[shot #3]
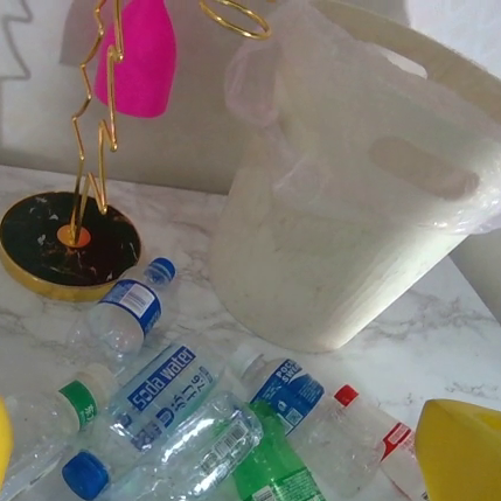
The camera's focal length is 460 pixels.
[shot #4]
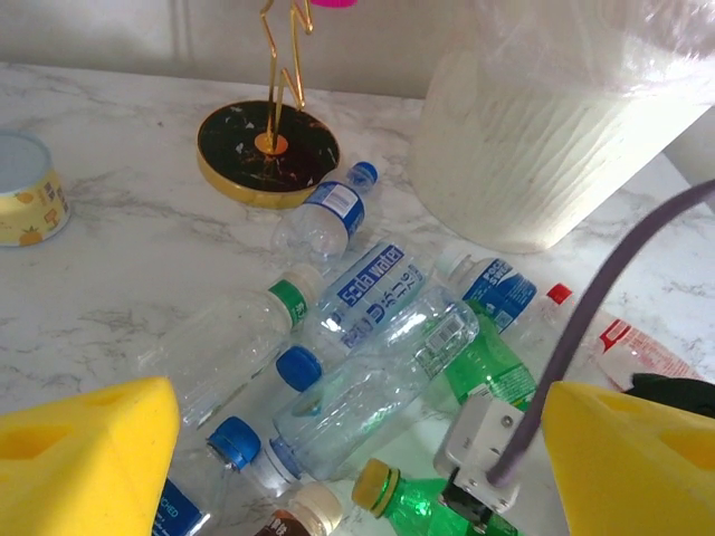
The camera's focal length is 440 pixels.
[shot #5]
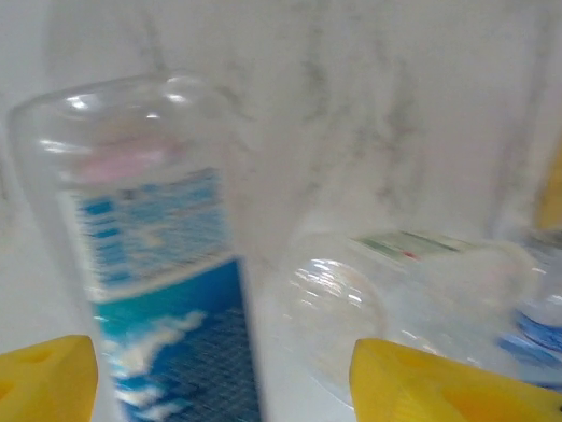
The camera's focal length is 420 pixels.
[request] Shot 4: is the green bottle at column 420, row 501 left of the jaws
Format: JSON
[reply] {"estimate": false}
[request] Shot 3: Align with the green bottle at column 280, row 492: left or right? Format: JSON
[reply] {"estimate": "right"}
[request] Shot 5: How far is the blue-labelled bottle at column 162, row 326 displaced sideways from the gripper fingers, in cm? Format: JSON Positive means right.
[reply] {"right_cm": -1.6}
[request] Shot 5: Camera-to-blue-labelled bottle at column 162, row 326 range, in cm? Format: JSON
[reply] {"estimate_cm": 11.1}
